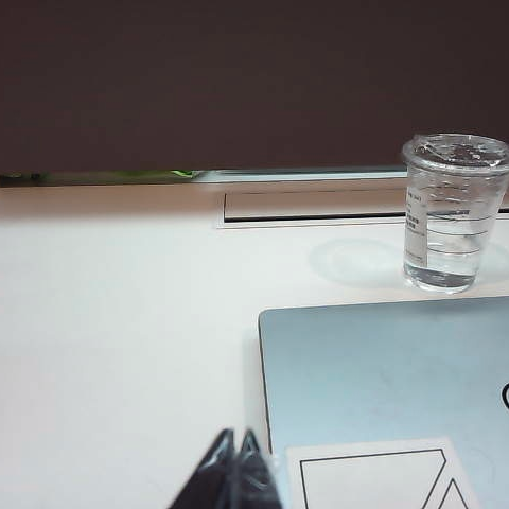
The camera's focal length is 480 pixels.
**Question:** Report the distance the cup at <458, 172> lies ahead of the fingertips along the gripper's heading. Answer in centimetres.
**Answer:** Something like 28.9 centimetres.

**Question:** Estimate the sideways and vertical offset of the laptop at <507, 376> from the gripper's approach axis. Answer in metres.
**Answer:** Move the gripper 0.149 metres to the right and 0.137 metres down.

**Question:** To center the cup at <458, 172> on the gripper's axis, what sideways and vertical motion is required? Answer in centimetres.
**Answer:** To center the cup at <458, 172> on the tool axis, the gripper moves 13.9 centimetres to the right and 4.3 centimetres down.

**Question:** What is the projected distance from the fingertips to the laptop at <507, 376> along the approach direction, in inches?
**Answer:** Approximately 6.6 inches.

